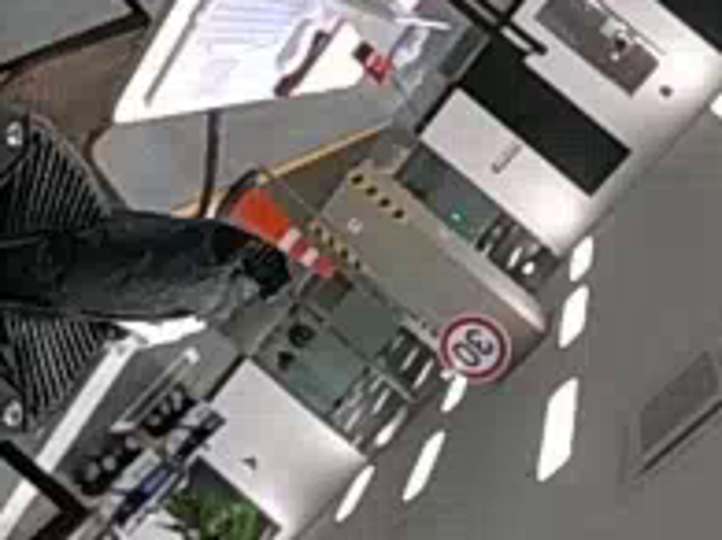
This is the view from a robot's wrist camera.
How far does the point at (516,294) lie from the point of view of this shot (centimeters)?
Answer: The camera is 792 cm from the point at (516,294).
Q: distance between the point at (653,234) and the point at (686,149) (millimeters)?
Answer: 1777 mm or so.
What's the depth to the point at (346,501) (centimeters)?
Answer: Roughly 1012 cm.
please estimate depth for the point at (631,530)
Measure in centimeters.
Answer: Its depth is about 371 cm.
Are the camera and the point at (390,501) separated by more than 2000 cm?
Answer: no
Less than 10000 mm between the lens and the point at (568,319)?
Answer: yes
